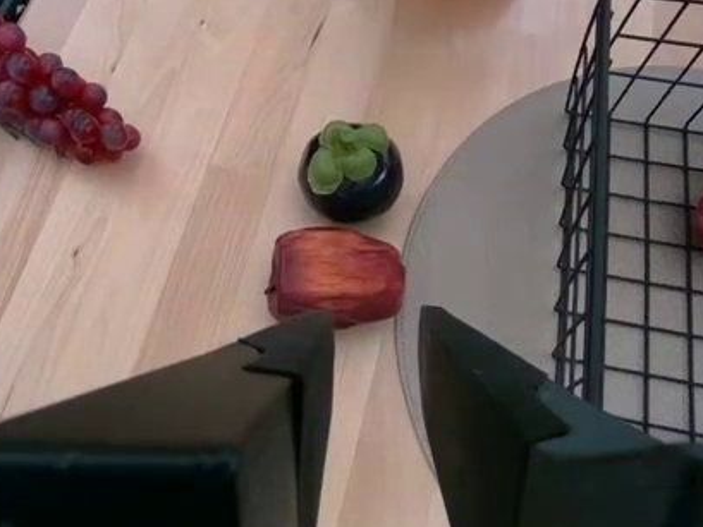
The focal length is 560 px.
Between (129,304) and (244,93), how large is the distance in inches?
6.83

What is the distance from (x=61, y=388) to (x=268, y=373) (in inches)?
12.28

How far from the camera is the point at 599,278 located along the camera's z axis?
0.243 metres

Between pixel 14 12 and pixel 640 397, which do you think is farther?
pixel 14 12

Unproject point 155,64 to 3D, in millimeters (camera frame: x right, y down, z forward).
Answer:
(-149, -151, 403)

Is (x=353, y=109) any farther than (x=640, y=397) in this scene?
Yes

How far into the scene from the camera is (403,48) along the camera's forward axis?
1.375ft

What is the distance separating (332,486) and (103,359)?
156mm

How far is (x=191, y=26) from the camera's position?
0.417 metres

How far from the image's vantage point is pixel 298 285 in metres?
0.295

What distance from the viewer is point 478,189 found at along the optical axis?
38.3 cm

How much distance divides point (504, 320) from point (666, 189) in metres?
0.151

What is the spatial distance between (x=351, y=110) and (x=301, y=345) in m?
0.345

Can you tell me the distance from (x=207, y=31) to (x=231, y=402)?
424 mm

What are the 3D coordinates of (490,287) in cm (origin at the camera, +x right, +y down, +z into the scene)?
(8.6, 1.5, 36.0)

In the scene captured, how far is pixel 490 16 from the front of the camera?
1.422 feet

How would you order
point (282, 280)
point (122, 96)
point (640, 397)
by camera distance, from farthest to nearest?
1. point (122, 96)
2. point (640, 397)
3. point (282, 280)

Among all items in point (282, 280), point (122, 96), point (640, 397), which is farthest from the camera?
point (122, 96)

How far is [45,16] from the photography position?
0.414 metres

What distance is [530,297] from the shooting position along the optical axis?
0.360 meters

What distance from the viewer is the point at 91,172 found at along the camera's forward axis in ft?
1.215

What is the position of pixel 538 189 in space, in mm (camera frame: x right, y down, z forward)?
(125, -50, 386)
